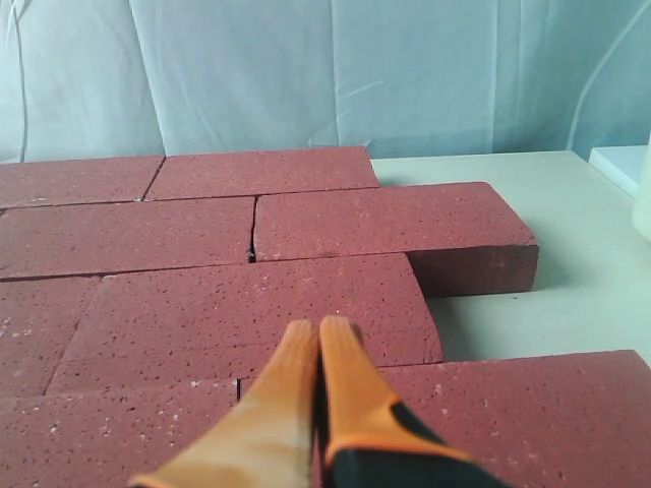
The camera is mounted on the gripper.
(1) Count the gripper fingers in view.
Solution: Two
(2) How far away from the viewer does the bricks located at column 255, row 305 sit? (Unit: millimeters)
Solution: 351 mm or so.
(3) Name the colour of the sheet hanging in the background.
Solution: Pale blue
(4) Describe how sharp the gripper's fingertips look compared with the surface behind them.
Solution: Blurrier, out of focus
